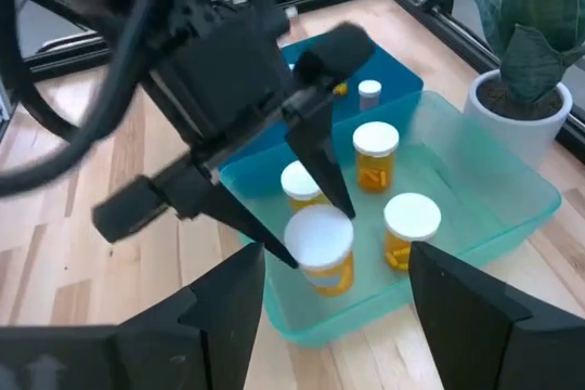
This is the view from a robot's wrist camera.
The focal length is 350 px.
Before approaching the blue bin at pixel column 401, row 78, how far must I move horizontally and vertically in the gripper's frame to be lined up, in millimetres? Right: 112 millimetres, up: 43 millimetres
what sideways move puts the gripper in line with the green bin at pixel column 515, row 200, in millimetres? Right: 197 millimetres
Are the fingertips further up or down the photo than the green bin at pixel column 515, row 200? Down
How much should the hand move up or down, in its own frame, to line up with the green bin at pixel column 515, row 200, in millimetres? Down: 66 millimetres
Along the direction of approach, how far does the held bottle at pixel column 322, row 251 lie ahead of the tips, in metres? 0.099 metres
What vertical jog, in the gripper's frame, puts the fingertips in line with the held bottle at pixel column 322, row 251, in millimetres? Down: 53 millimetres
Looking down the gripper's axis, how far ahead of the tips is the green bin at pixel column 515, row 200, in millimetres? 222 millimetres
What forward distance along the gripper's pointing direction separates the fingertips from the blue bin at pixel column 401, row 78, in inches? 14.4 inches
